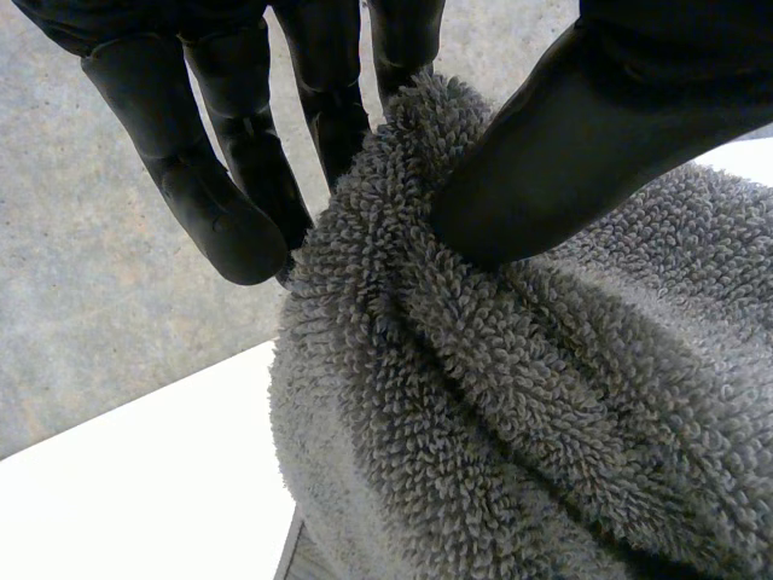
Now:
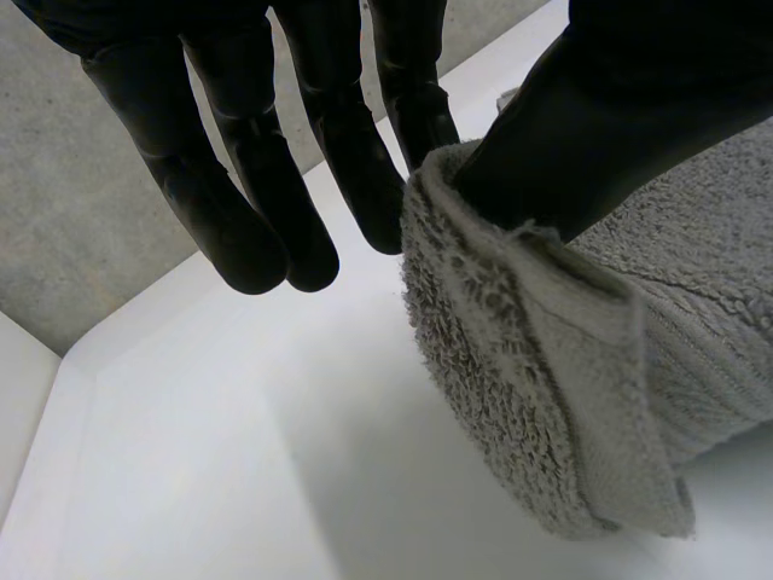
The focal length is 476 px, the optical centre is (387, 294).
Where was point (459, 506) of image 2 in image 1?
out of view
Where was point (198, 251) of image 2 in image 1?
[147, 396]
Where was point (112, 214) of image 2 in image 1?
[71, 344]
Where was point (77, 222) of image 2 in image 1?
[33, 347]
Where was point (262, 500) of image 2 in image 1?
out of view
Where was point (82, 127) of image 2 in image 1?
[69, 261]
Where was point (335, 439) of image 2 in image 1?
out of view
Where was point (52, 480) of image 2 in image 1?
out of view
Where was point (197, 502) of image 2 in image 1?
out of view
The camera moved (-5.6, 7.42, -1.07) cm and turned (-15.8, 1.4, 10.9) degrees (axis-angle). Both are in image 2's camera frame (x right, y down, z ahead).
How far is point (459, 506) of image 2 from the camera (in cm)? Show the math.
Match in image 1: out of view, so can't triangulate
Depth by eye ≈ 18.8 cm
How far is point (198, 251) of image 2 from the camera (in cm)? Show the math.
Match in image 1: (147, 396)
Lens distortion: small
With the camera's turn undone = (147, 396) rotated by (15.8, -1.4, -10.9) degrees = (151, 308)
Shift in y = 308 - 251 = 57 px
Pixels from centre = 308 - 294 = 14 px
Depth = (focal length × move down - pixels from centre × move ahead) / shift = (476 × 7.42 - 14 × (-1.07)) / 57 = (3531.92 - (-14.98)) / 57 = 3546.9 / 57 = 62.2 cm
